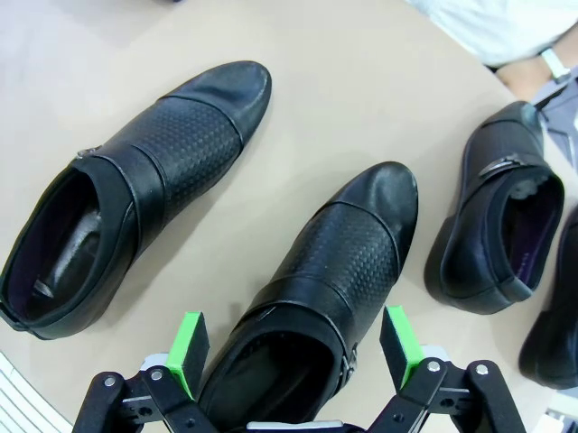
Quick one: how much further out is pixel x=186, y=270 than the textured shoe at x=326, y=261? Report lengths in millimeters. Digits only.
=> 45
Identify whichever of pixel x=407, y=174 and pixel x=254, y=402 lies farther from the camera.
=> pixel x=407, y=174
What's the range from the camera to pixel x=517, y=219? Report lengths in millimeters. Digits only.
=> 249
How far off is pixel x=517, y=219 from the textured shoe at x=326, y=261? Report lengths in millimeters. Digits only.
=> 193
